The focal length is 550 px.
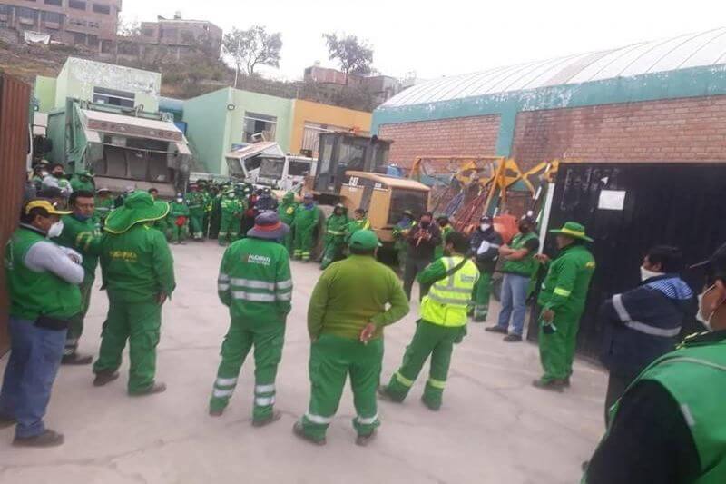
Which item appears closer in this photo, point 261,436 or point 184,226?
point 261,436

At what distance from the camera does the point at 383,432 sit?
14.8 feet

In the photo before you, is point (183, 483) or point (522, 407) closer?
point (183, 483)

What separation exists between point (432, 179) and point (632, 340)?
10.9 meters

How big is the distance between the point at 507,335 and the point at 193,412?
15.8 feet

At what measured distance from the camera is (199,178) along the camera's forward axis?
1706 cm

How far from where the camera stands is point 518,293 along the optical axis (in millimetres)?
7801

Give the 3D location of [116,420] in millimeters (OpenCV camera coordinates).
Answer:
(-1869, 1356, 4207)

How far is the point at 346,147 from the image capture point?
13609 mm

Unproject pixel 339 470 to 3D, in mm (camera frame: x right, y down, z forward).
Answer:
(-160, 1576, 3824)

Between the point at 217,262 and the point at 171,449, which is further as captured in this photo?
the point at 217,262

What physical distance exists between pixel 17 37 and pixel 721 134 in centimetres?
5804

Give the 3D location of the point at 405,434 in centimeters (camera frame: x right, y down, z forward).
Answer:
(34, 156, 451)

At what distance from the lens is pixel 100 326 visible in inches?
257

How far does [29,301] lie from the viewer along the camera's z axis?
144 inches

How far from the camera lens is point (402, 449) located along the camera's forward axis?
4254 mm

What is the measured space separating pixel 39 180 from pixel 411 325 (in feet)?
25.6

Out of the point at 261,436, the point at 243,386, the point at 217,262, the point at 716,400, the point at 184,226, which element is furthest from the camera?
the point at 184,226

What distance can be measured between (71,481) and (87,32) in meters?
76.5

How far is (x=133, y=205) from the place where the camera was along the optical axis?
460cm

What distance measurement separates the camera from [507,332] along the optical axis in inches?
320

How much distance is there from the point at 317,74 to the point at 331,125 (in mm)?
31635

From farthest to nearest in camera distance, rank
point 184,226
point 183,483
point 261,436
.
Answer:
point 184,226, point 261,436, point 183,483
